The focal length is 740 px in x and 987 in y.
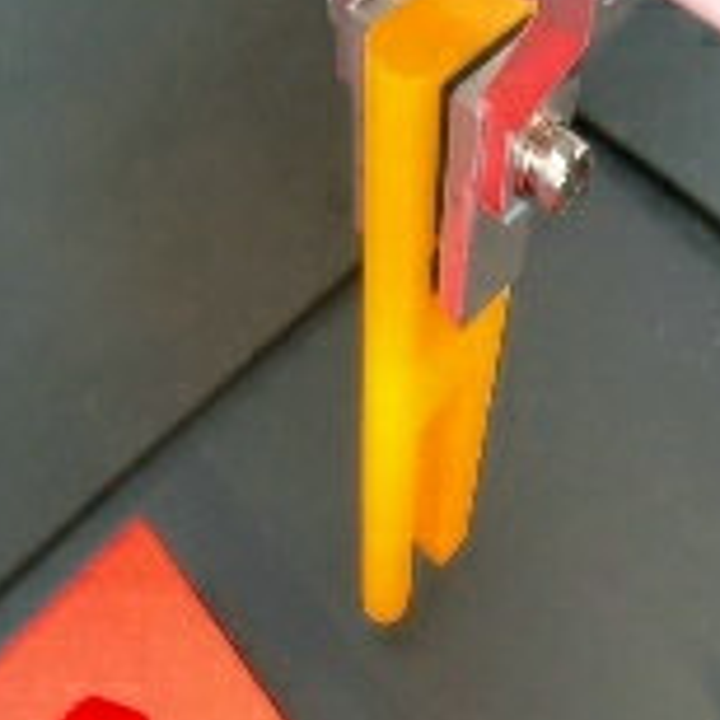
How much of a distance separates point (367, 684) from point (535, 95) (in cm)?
18.1

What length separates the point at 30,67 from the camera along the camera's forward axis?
0.879 ft

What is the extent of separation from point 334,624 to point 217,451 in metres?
0.075

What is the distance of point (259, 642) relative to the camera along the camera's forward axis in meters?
0.259

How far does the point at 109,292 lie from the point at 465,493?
151mm

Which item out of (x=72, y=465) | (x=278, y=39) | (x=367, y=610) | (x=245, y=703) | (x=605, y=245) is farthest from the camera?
(x=605, y=245)

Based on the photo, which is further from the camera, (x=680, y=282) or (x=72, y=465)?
(x=680, y=282)

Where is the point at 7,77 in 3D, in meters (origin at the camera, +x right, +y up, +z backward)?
(-0.125, 0.075, -0.264)

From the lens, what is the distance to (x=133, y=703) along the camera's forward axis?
20.0cm

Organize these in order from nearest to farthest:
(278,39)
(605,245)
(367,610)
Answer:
(367,610)
(278,39)
(605,245)

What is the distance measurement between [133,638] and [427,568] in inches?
4.23

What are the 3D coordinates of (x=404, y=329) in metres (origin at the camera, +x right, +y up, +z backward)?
(0.009, 0.005, -0.152)

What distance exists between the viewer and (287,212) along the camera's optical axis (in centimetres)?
31.6

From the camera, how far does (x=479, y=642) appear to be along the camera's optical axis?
0.254 metres

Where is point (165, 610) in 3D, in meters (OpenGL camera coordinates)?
(-0.056, -0.054, -0.213)

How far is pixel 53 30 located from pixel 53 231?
0.055 metres

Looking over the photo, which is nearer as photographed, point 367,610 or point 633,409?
point 367,610

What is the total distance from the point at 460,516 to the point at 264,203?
0.463ft

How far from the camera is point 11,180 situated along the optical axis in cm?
26.6

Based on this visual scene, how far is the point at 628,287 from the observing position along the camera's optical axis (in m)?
0.328

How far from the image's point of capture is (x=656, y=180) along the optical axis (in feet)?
1.172

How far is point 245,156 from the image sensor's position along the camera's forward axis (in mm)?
306

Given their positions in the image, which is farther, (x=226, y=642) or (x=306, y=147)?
(x=306, y=147)
